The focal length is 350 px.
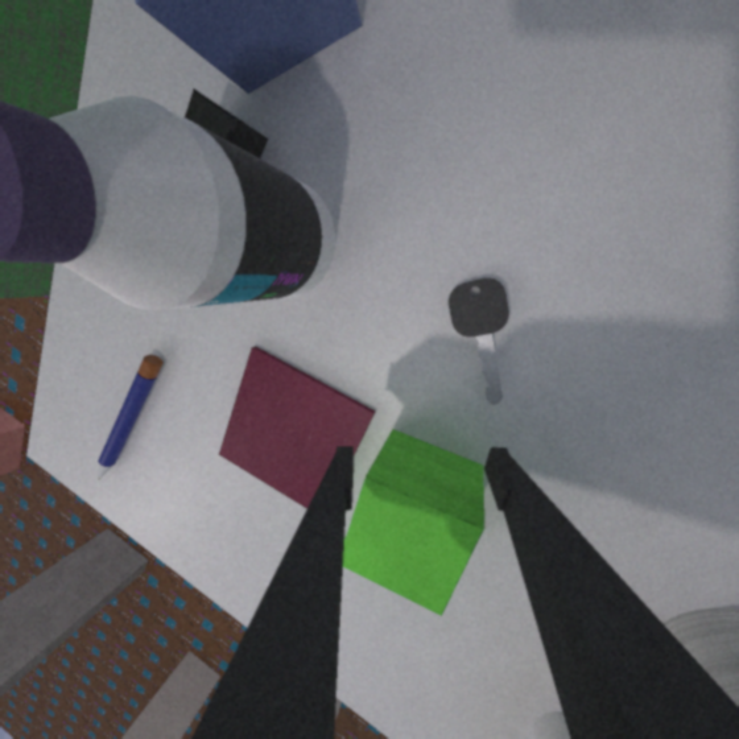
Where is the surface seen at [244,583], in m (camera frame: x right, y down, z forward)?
(-0.087, 0.150, 0.242)

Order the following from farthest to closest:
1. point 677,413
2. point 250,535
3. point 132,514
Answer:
point 132,514, point 250,535, point 677,413

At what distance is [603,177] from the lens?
0.423ft

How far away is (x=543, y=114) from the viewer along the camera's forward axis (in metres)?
0.130

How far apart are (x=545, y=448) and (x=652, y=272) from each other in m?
0.082

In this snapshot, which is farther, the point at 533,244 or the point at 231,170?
the point at 533,244

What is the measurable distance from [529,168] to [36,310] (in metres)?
1.942

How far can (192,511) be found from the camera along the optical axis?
239 millimetres

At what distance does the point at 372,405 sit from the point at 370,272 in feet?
0.218

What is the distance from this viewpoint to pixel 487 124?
13.6 centimetres

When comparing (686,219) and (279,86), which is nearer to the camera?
(686,219)

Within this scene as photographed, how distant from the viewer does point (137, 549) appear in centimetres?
162.3

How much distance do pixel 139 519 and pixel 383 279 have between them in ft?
0.835

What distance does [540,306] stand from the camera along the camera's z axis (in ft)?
0.478

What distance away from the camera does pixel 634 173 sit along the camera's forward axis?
0.414ft

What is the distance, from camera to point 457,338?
0.159 meters

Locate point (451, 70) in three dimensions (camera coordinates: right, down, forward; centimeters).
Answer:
(3.2, -11.6, 13.5)

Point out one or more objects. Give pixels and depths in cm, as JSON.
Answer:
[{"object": "bottle", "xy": [156, 207], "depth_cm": 8.2}, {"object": "key", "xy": [482, 323], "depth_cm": 15.0}, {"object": "block", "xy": [416, 520], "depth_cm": 13.3}, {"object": "pen", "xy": [129, 412], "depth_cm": 21.9}, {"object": "tile", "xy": [289, 426], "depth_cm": 19.3}]
